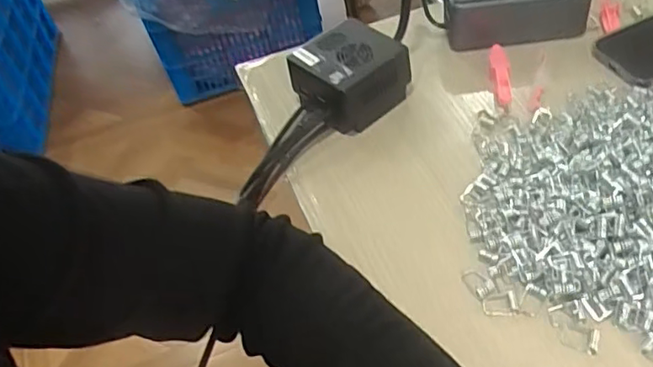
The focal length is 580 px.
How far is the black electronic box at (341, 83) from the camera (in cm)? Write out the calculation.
Endpoints: (302, 105), (404, 45)
Actual size ~ 10.1 cm
Size in pixels = sqrt((404 - 302)**2 + (105 - 45)**2) = 118 px
Distance = focal length * actual size / size in pixels = 580 * 10.1 / 118 = 49.6 cm
